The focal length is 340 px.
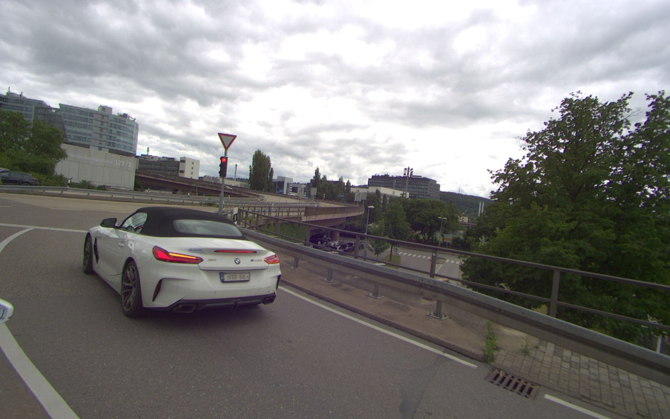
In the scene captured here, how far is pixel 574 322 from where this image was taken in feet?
41.4

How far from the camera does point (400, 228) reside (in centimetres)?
5609

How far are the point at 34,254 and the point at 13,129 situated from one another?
81399mm

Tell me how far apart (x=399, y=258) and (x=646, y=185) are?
47352 millimetres

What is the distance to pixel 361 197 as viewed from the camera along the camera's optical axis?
6328 centimetres

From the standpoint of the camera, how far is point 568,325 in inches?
491

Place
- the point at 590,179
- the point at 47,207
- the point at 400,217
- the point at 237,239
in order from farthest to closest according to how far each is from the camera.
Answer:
the point at 400,217, the point at 47,207, the point at 590,179, the point at 237,239

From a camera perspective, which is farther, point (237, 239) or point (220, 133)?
point (220, 133)

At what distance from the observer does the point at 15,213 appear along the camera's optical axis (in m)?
13.1

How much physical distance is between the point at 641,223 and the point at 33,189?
36.4 m

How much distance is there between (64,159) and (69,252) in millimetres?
85411

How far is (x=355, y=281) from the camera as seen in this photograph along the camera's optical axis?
780cm

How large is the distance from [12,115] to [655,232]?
91.9m

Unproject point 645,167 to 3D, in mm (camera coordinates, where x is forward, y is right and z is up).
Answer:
(14313, 12824, 2054)

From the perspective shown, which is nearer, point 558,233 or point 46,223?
point 46,223

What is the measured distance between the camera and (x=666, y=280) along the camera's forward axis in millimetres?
13488

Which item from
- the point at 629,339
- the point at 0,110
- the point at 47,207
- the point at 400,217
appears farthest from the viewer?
the point at 0,110

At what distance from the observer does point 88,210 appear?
1838cm

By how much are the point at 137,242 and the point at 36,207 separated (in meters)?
17.1

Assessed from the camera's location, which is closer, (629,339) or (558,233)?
(629,339)

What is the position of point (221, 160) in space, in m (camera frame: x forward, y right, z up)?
(15.51, -5.20, 2.52)

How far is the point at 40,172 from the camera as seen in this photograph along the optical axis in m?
45.9

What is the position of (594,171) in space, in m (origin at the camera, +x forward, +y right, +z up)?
(12.93, 9.67, 1.71)
